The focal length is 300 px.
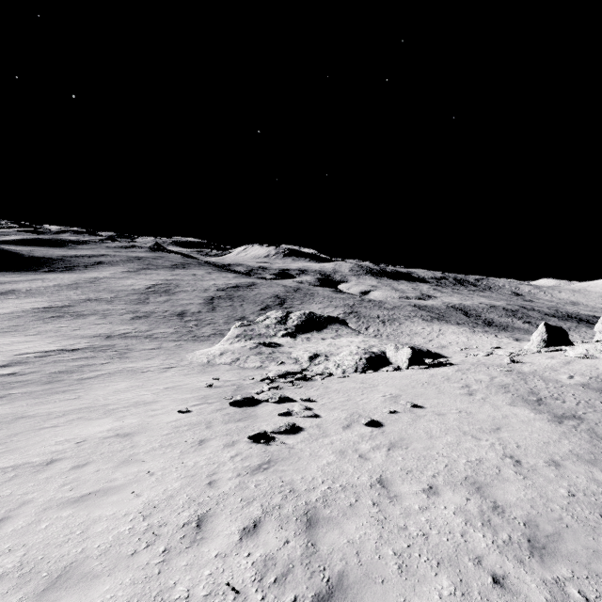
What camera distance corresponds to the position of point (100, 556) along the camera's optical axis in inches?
201

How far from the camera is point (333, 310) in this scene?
76062 mm

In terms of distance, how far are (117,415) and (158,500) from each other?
808 centimetres

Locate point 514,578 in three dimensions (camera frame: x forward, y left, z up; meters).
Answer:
(4.70, -3.34, -4.33)

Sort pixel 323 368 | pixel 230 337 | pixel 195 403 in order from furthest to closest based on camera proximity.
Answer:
pixel 230 337 → pixel 323 368 → pixel 195 403

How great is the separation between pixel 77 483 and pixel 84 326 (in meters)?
44.5

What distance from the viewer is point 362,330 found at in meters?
60.5

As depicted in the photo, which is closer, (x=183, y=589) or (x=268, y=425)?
(x=183, y=589)

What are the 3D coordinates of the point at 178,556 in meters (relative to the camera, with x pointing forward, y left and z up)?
(5.11, 2.08, -4.33)

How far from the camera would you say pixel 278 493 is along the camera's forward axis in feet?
22.6

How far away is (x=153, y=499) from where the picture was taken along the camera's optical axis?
22.2ft

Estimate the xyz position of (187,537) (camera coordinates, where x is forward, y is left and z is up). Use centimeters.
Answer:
(554, 209, -436)

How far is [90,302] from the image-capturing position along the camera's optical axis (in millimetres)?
62406

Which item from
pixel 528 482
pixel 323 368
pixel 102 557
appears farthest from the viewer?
pixel 323 368

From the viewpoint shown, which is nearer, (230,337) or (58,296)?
(230,337)

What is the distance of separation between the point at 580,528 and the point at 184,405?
1403cm

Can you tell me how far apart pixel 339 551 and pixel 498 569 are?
254cm

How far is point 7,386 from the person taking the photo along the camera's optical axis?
1812 centimetres

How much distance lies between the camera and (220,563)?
16.2 feet

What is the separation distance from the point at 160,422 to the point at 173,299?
64.5 m

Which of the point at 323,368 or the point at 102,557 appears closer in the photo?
the point at 102,557

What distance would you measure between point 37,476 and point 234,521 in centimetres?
600

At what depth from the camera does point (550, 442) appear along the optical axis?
9477 mm
